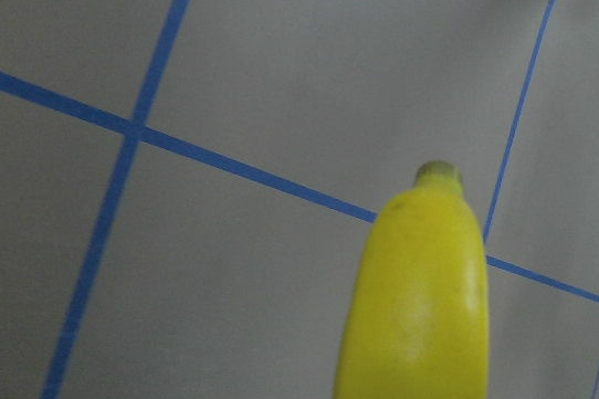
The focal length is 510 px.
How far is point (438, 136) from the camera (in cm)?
52.2
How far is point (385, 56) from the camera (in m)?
0.461
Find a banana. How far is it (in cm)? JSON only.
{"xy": [413, 354], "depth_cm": 11.1}
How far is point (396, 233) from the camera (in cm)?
13.2
